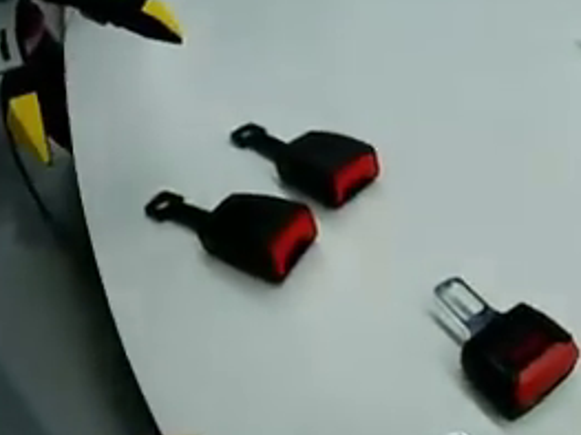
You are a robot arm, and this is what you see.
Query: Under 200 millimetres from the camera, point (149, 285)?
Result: Nope.
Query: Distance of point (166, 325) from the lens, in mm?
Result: 305 millimetres.
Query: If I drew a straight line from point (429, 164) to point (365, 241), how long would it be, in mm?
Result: 105 millimetres.
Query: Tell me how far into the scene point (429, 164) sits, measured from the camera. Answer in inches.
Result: 15.0 inches.
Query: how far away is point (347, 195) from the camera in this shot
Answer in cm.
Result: 35.4 centimetres.
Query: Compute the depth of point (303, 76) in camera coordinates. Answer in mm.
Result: 528 millimetres.
